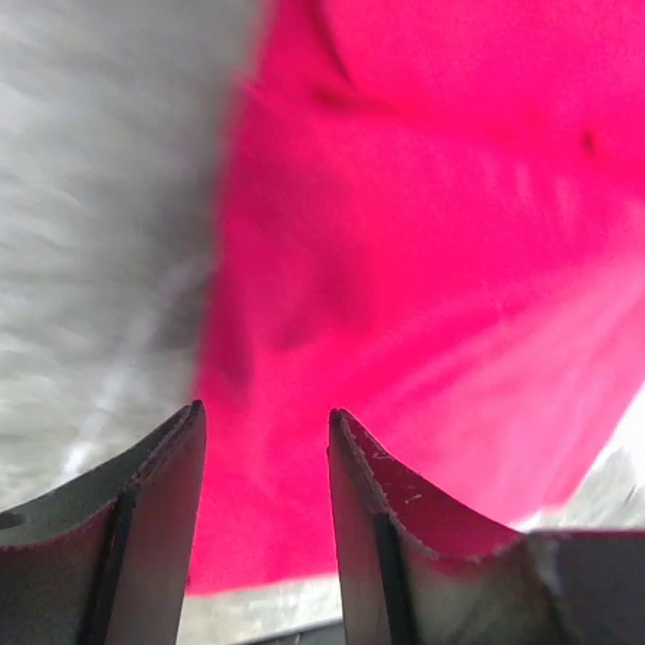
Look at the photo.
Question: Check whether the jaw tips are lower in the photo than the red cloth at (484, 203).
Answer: yes

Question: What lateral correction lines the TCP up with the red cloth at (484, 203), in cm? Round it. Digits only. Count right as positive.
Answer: 6

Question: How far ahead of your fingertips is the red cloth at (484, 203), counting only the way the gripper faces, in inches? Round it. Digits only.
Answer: 2

